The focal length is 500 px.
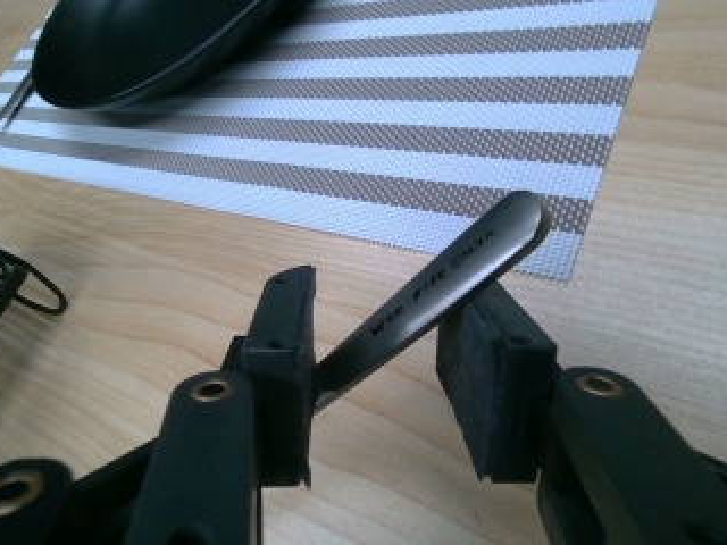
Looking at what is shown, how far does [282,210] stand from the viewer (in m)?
0.188

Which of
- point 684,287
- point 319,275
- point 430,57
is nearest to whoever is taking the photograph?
point 684,287

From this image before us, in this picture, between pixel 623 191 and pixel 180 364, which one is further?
pixel 180 364

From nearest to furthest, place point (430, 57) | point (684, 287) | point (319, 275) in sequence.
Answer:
point (684, 287)
point (319, 275)
point (430, 57)

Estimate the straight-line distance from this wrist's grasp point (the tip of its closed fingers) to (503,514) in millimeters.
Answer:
59

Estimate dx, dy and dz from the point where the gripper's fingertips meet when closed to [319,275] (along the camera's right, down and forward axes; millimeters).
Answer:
(-18, -5, 56)

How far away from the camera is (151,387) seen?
176 mm

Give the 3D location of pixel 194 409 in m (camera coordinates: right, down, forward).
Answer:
(-0.022, 0.018, 0.063)

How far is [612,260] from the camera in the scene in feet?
0.439

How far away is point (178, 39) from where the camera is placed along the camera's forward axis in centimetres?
26.6

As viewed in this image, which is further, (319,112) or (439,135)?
(319,112)

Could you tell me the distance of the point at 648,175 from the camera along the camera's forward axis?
0.140 metres

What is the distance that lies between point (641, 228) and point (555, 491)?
0.090 meters

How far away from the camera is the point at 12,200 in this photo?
0.279 meters

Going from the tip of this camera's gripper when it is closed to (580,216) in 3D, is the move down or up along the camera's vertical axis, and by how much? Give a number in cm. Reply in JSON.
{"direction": "up", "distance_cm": 2.2}

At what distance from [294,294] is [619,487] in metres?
0.057

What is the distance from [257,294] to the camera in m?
0.176

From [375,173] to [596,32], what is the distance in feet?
0.283

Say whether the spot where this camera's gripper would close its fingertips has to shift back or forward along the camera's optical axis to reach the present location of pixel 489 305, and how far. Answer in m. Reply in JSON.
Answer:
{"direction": "back", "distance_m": 0.029}

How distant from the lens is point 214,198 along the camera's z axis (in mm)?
207

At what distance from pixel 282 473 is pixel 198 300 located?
0.398ft

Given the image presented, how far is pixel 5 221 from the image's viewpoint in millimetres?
272

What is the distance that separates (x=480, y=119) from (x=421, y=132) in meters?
0.021

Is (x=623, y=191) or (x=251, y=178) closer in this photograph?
(x=623, y=191)

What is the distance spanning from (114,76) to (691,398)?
30.0cm

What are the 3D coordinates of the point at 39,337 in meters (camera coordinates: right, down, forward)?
(-0.146, 0.029, 0.214)

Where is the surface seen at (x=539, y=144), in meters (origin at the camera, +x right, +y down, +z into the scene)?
(0.055, -0.040, 0.157)
